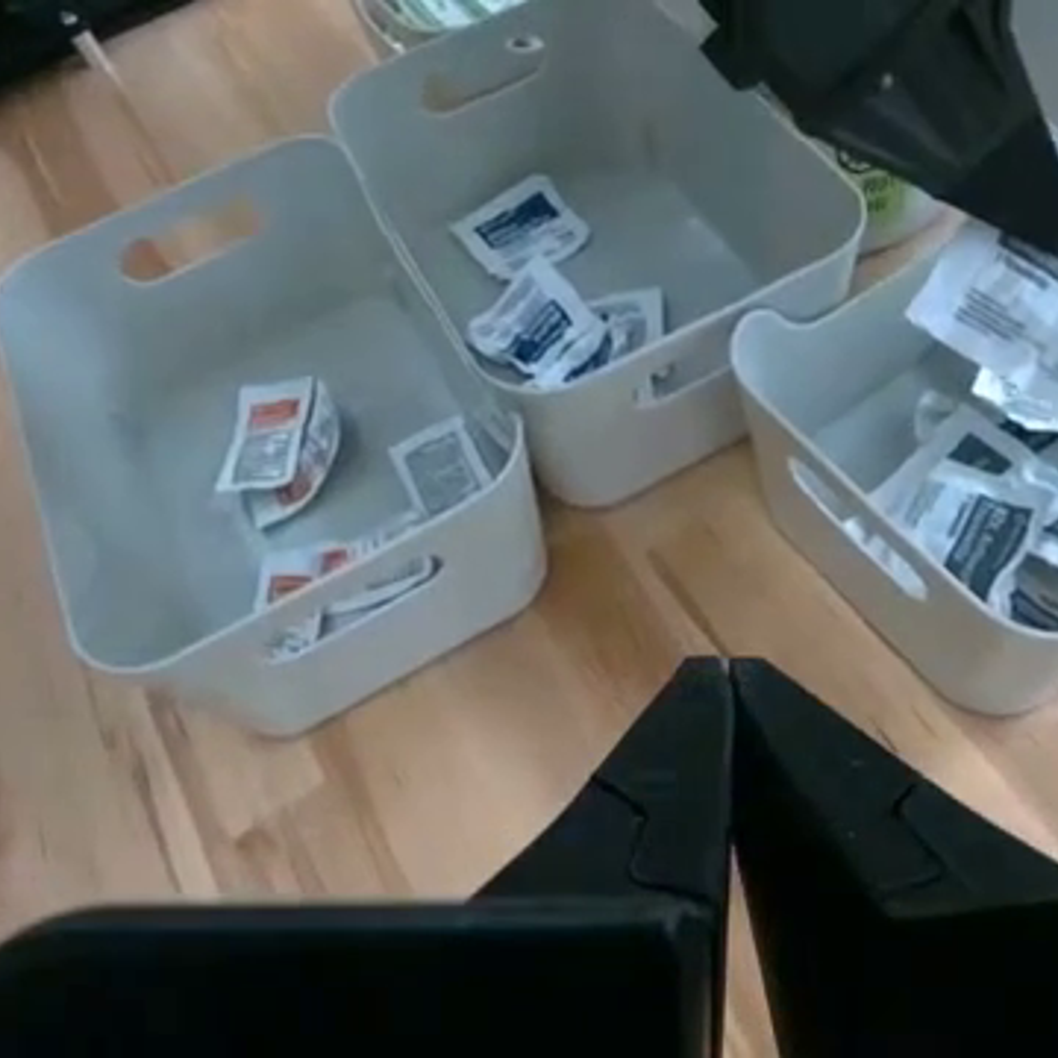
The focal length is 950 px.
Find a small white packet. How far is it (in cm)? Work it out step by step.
Location: (521, 230)
Opposite edges: (479, 261), (565, 205)
Apparent size = sqrt((565 - 479)^2 + (261 - 205)^2) = 103 px
True size: about 4.9 cm
Distance = focal length * true size / apparent size = 950 * 4.9 / 103 = 45.2 cm
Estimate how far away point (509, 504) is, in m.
0.28
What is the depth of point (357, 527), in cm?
35.9
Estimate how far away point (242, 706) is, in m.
0.29
